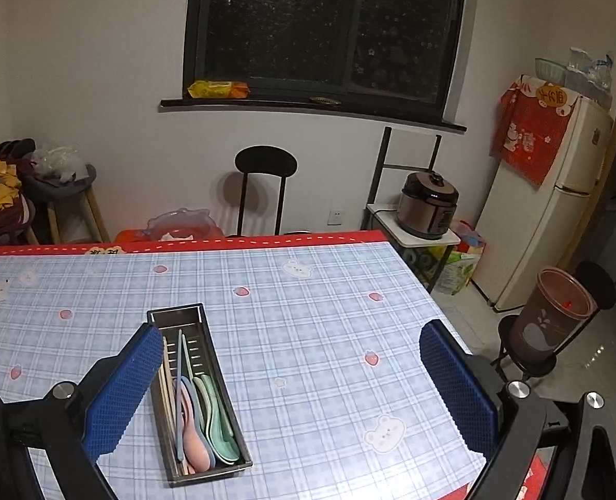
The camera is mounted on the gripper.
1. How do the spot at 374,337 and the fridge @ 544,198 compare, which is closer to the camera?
the spot at 374,337
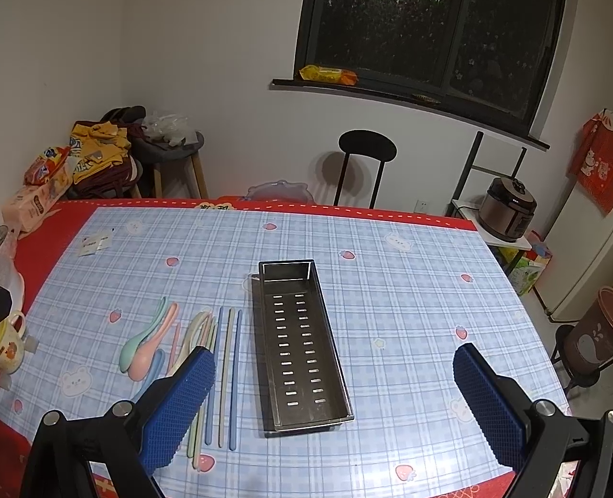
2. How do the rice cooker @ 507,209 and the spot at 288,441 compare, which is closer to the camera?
the spot at 288,441
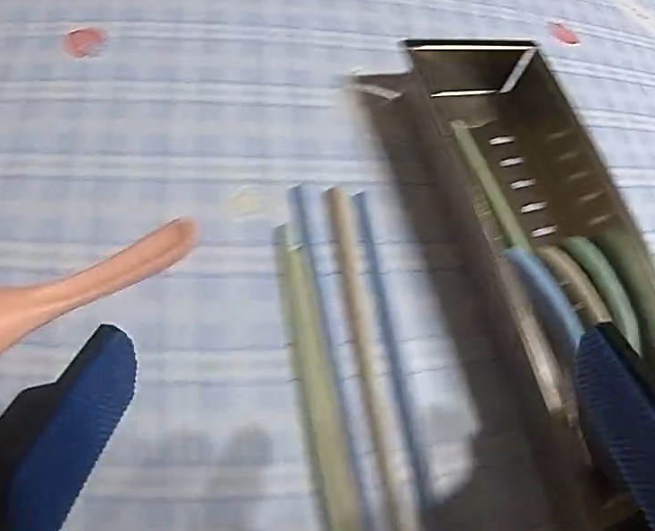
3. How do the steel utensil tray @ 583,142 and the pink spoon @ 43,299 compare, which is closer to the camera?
the pink spoon
